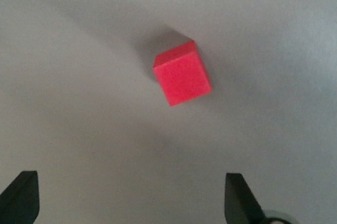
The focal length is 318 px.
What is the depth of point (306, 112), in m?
0.244
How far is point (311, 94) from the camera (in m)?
0.239
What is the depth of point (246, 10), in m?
0.224
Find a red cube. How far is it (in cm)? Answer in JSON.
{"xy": [182, 74], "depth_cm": 21.7}
